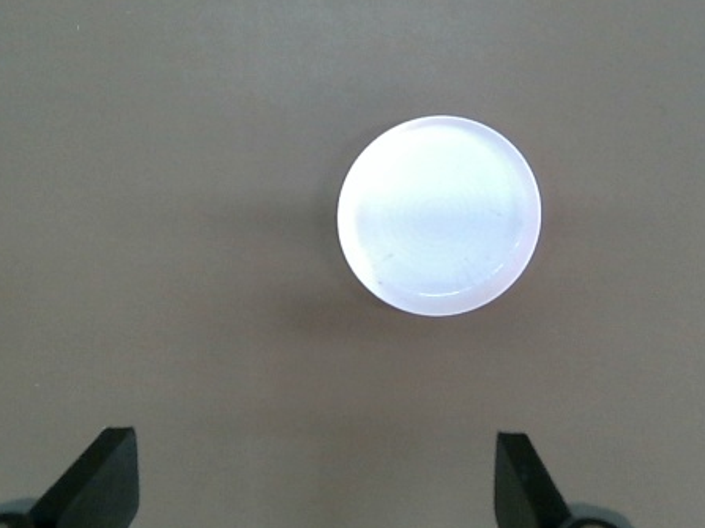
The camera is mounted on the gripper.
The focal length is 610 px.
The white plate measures 0.185 m across.
